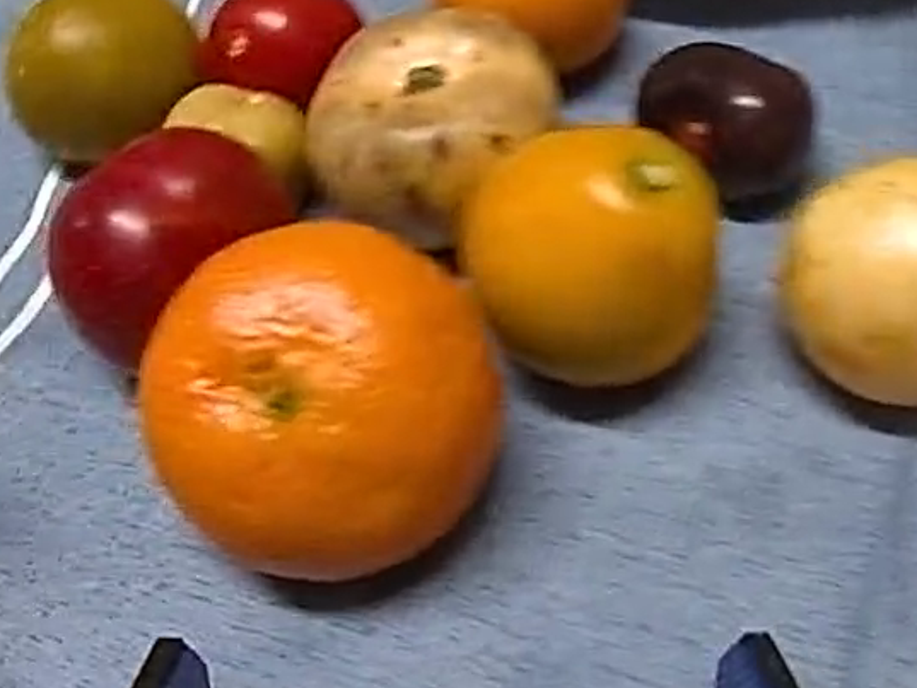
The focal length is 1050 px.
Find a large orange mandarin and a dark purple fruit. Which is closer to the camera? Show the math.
Large orange mandarin: at (316, 391), depth ≈ 11.8 cm
Dark purple fruit: at (743, 113), depth ≈ 16.6 cm
Compare the depths: 11.8 < 16.6
Closer: large orange mandarin
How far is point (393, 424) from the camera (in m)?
0.120
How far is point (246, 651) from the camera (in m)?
0.139
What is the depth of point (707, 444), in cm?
15.1
